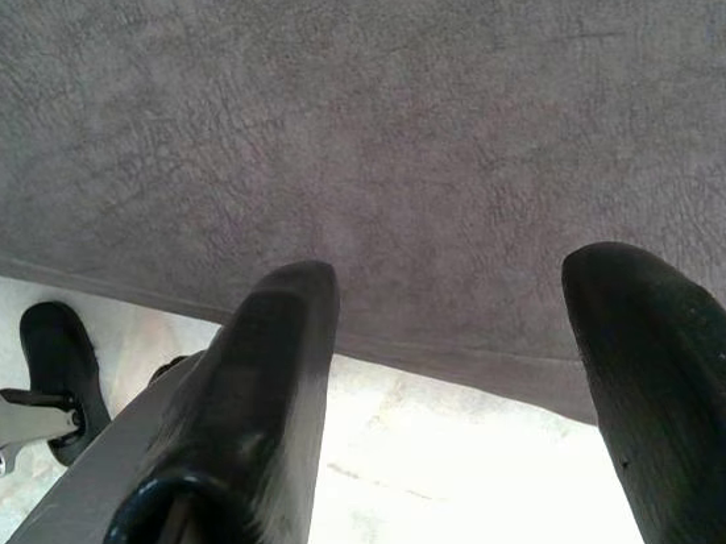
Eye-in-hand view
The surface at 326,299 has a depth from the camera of 0.087 m.
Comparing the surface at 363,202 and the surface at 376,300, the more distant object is the surface at 376,300.
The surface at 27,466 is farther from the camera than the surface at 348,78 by 0.425 m.
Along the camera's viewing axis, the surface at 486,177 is 0.194 m out.
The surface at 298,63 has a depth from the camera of 0.178 m.
